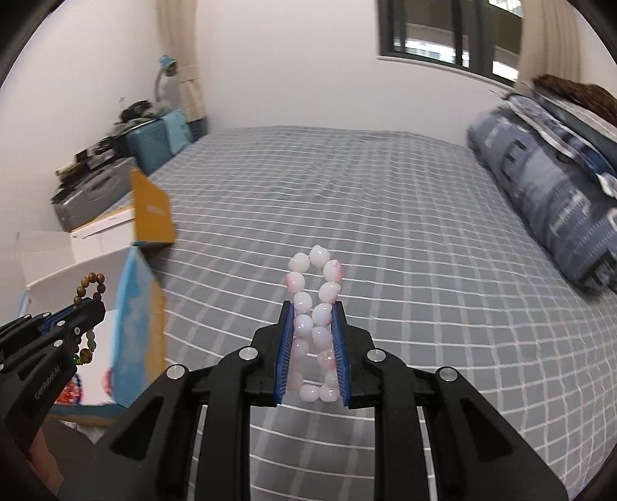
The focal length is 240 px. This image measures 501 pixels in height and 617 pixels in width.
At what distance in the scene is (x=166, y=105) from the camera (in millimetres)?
906

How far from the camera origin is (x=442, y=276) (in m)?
0.384

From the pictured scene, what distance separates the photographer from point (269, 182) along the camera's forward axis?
72.3cm

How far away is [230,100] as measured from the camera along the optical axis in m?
1.048

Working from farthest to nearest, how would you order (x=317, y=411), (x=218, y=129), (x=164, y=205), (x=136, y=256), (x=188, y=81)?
(x=218, y=129), (x=188, y=81), (x=164, y=205), (x=136, y=256), (x=317, y=411)

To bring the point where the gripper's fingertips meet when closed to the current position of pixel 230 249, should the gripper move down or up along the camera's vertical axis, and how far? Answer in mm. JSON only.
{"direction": "up", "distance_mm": 40}

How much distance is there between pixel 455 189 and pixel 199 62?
1.431 meters

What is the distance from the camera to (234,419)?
4.5cm

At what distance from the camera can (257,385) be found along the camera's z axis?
63 mm

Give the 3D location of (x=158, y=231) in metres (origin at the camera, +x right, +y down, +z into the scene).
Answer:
(-0.297, -0.037, 0.380)

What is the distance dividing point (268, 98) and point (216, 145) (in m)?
0.359

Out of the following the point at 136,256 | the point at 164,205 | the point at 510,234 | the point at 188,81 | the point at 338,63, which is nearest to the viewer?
the point at 136,256

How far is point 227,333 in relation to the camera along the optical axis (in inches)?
12.00

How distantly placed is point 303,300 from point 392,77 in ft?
3.678

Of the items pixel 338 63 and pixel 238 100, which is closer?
pixel 338 63

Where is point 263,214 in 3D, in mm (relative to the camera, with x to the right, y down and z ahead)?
(-126, -89, 565)

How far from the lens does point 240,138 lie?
103.2cm

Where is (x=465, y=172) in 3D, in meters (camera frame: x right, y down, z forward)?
(0.577, -0.301, 0.743)

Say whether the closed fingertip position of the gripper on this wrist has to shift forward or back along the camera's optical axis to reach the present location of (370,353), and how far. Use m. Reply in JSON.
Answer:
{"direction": "back", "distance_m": 0.055}

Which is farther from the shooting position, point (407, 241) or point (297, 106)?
point (297, 106)

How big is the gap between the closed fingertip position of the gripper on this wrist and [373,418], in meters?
0.185

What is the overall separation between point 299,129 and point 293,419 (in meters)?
1.133

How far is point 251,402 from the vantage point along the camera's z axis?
6.1 cm

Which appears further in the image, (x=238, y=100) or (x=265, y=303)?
(x=238, y=100)

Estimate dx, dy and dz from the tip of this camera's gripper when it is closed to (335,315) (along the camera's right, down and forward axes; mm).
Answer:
(8, -7, -23)

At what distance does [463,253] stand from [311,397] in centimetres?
46.7

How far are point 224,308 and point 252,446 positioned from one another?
0.685ft
